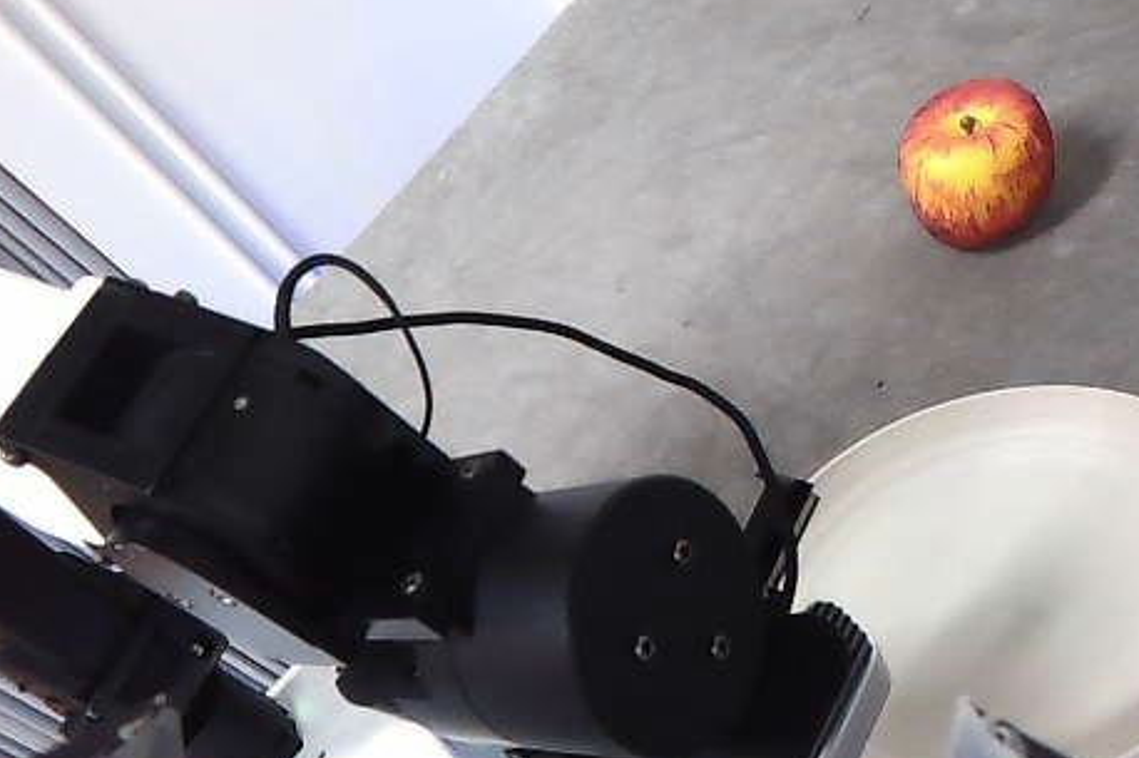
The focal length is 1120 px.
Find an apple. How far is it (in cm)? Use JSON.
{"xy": [981, 160], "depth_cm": 51.6}
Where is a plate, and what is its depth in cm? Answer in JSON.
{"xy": [1070, 570], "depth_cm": 44.2}
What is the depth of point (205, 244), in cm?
148.0
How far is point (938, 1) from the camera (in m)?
0.691
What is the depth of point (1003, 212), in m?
0.530
